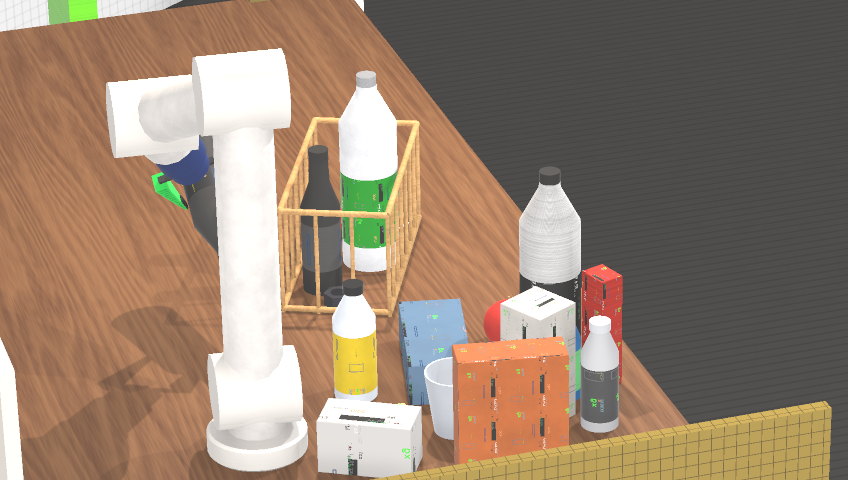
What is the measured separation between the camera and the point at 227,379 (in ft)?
15.269

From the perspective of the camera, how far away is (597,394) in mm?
4747

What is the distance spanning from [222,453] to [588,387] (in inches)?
20.36

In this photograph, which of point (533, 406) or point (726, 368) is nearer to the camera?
point (533, 406)

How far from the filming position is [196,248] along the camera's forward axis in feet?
17.467

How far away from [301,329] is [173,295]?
231 mm

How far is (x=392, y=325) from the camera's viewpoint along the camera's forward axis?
5.077 m

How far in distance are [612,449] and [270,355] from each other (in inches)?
24.79

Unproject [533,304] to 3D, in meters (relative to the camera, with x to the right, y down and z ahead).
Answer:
(0.152, 0.090, 4.739)

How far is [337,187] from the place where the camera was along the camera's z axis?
551.5cm

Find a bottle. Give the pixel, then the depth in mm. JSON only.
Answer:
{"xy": [354, 345], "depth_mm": 4820}

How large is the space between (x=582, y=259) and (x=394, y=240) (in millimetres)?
1841

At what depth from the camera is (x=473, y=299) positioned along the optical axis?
514.9 cm

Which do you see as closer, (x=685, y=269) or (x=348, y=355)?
(x=348, y=355)

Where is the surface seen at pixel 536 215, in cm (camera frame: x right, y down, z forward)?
(15.9, -3.5, 482.1)

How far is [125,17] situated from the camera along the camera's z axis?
20.284 feet

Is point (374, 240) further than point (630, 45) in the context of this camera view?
No

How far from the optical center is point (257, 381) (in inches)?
183.45
